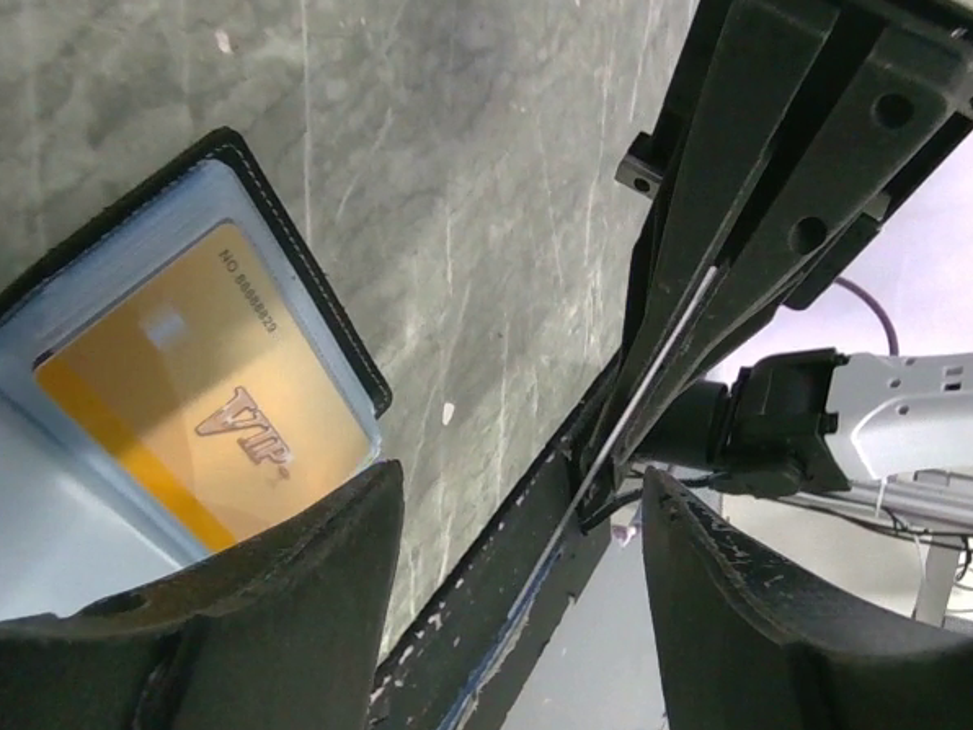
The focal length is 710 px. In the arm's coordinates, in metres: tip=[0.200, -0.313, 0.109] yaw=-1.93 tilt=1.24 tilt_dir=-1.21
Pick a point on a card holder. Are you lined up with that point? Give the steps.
Card holder: pixel (146, 409)
Spot straight below the gripper: (249, 434)
Error right in the image: about -0.026 m
Error up in the image: about 0.013 m
Image right, in the arm's axes = (cos(yaw), sin(yaw)) = (cos(-1.93), sin(-1.93)) = (-0.352, -0.936)
Image up, in the arm's axes = (-sin(yaw), cos(yaw)) = (0.936, -0.352)
Move = error right * image right + error up * image up = -0.026 * (-0.352, -0.936) + 0.013 * (0.936, -0.352) = (0.021, 0.020) m
Target = tip + move = (0.200, -0.313) + (0.021, 0.020) = (0.221, -0.293) m
Length of the move = sqrt(0.021^2 + 0.020^2) = 0.029 m
Lined up (within 0.02 m)? 0.029 >= 0.02, so no
